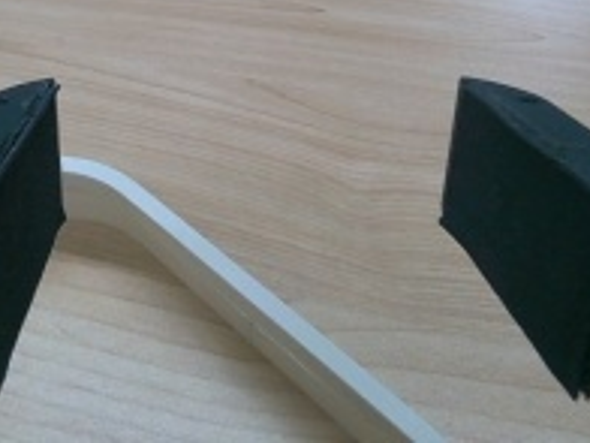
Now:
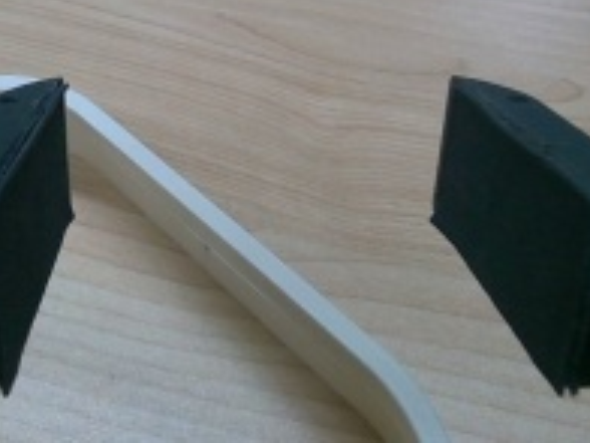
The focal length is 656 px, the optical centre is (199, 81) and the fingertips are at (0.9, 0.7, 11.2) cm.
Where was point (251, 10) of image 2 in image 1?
[279, 74]
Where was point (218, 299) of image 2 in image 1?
[265, 374]
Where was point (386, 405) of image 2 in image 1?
out of view
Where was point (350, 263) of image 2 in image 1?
[393, 332]
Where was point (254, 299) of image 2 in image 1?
[297, 372]
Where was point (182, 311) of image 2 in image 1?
[229, 387]
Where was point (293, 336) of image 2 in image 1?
[339, 410]
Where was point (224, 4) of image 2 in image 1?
[252, 69]
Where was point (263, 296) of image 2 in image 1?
[309, 372]
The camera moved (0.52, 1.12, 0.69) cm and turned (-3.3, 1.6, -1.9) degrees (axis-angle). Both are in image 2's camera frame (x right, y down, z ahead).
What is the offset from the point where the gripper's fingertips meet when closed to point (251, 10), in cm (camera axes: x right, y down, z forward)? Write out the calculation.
Match in image 1: (279, 74)
Lens distortion: small
Without the rotation = (279, 74) rotated by (3.3, -1.6, 1.9) degrees = (261, 39)
Shift in y = 39 − 10 = 29 px
Pixels from centre = 39 − 81 = -42 px
Depth = (focal length × move down − pixels from centre × move ahead) ÷ shift = (656 × 1.12 − (-42) × 0.69) ÷ 29 = (734.72 − (-28.98)) ÷ 29 = 763.7 ÷ 29 = 26.3 cm
Right of the camera = (x − centre x) × depth ÷ focal length = (251 − 199) × 26.3 ÷ 656 = 2.1 cm
Down from the camera = (y − centre y) × depth ÷ focal length = (10 − 81) × 26.3 ÷ 656 = -2.8 cm
From the fingertips = (right, down, depth) − fingertips = (2.1, -2.8, 26.3) − (0.9, 0.7, 11.2) = (1.2, -3.5, 15.1) cm
Between the fingers? no
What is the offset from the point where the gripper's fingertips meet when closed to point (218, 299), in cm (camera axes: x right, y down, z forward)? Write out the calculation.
Match in image 1: (265, 374)
Lens distortion: small
Without the rotation = (265, 374) rotated by (3.3, -1.6, 1.9) degrees = (236, 331)
Shift in y = 331 − 299 = 32 px
Pixels from centre = 331 − 81 = 250 px
Depth = (focal length × move down − pixels from centre × move ahead) ÷ shift = (656 × 1.12 − 250 × 0.69) ÷ 32 = (734.72 − 172.5) ÷ 32 = 562.22 ÷ 32 = 17.6 cm
Right of the camera = (x − centre x) × depth ÷ focal length = (218 − 199) × 17.6 ÷ 656 = 0.5 cm
Down from the camera = (y − centre y) × depth ÷ focal length = (299 − 81) × 17.6 ÷ 656 = 5.8 cm
From the fingertips = (right, down, depth) − fingertips = (0.5, 5.8, 17.6) − (0.9, 0.7, 11.2) = (-0.4, 5.1, 6.4) cm
Between the fingers? no
